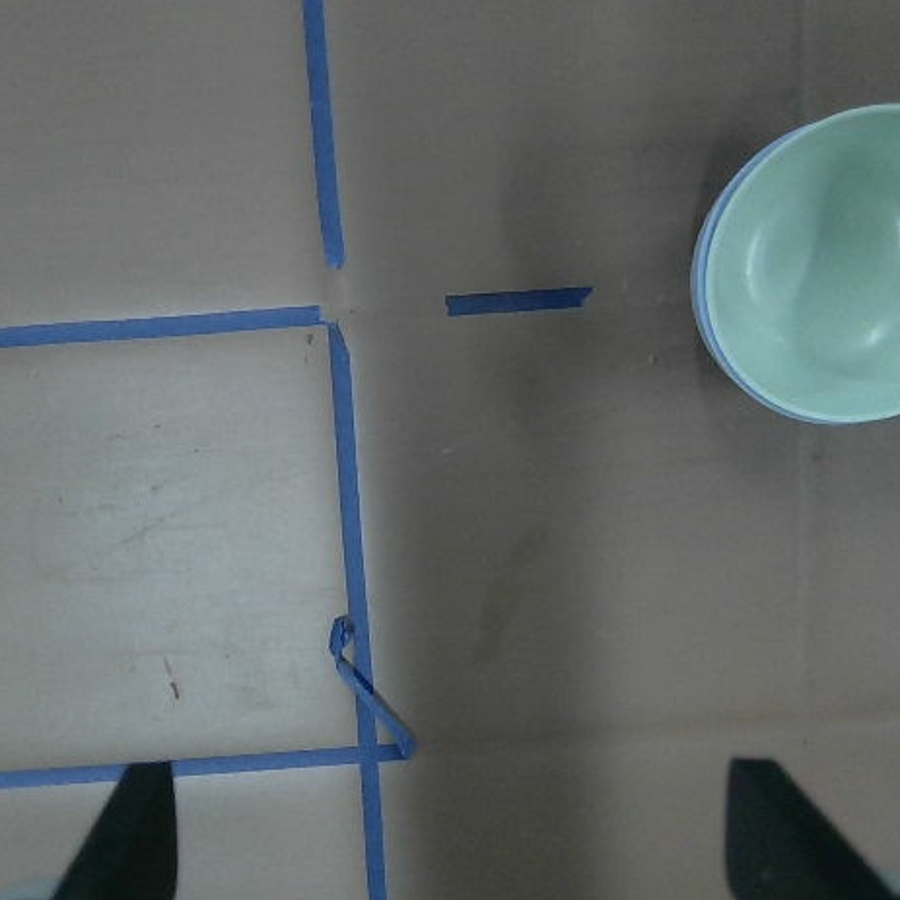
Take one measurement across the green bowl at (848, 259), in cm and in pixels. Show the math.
True span ≈ 13.4 cm
Edge pixels: (846, 111), (846, 422)
Span in the image = 422 − 111 = 311 px
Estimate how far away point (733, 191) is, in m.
0.386
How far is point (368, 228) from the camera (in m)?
0.450
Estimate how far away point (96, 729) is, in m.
0.490
